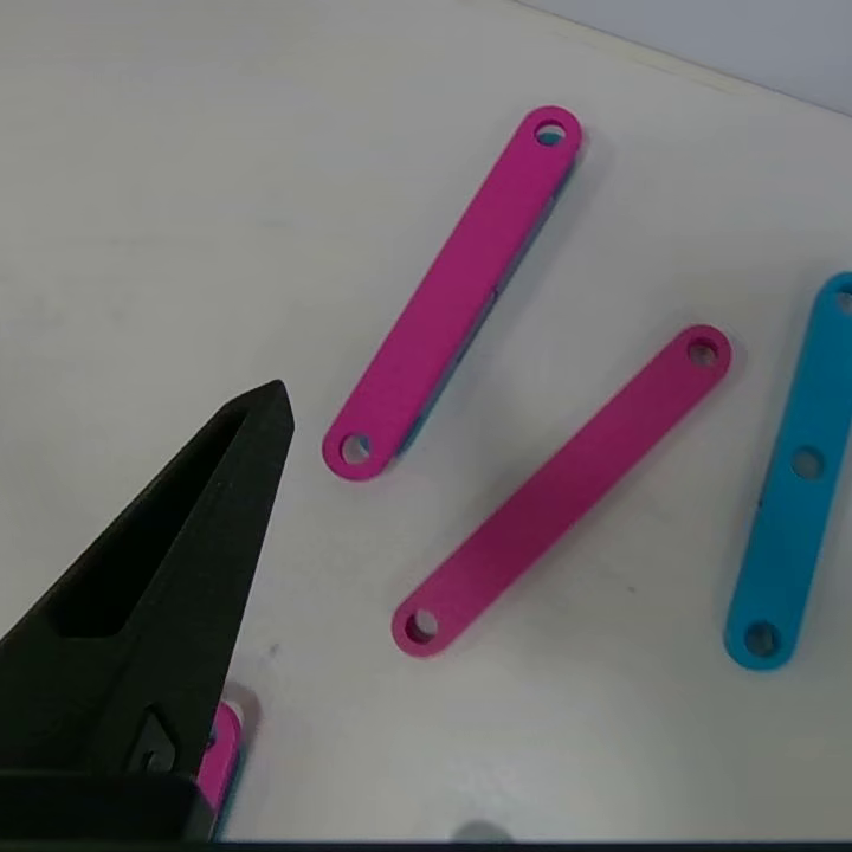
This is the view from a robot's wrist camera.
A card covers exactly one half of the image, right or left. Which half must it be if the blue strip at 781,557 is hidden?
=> right
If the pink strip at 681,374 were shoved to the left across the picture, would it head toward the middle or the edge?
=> the middle
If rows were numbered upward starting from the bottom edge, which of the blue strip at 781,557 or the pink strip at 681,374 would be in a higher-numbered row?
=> the pink strip
